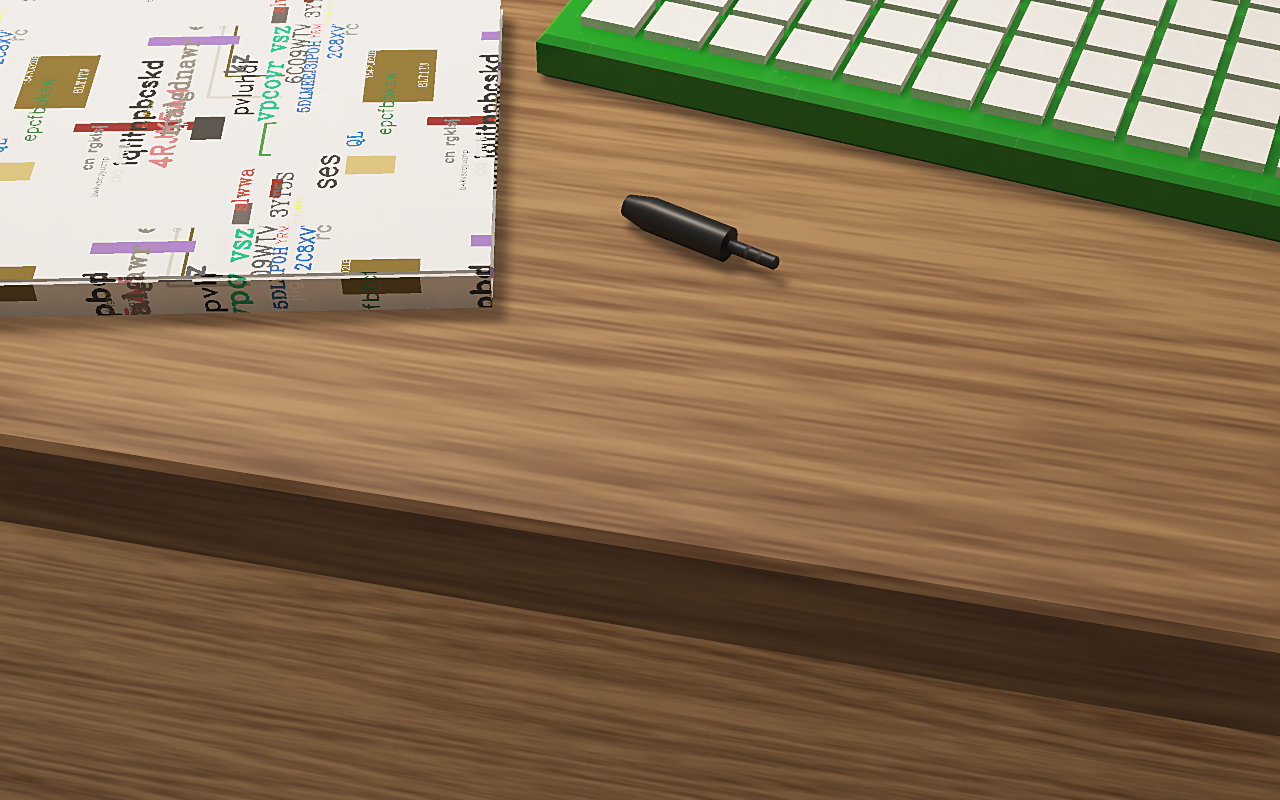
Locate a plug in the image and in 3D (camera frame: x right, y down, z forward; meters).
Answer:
(691, 230), at (0.013, -0.042, 0.495)

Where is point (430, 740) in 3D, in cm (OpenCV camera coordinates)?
(-14.1, 22.9, 133.5)

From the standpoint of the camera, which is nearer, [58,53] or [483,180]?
[483,180]

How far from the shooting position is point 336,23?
55.9cm

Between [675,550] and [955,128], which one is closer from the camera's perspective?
[675,550]

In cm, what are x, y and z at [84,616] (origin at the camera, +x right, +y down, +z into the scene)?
(-39.6, 15.4, 141.6)

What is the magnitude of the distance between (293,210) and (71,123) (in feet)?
0.242

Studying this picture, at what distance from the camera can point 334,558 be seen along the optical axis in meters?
0.453

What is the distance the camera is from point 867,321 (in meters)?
0.481

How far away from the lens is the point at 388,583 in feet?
1.490

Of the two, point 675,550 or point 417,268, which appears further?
point 417,268

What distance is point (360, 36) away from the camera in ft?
1.816

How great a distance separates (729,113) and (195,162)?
0.143 meters

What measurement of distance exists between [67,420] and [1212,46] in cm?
31.5

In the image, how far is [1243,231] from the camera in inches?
19.79

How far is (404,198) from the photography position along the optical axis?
0.499 metres

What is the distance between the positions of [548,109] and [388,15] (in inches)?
2.21

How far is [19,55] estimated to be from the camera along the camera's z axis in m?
0.547
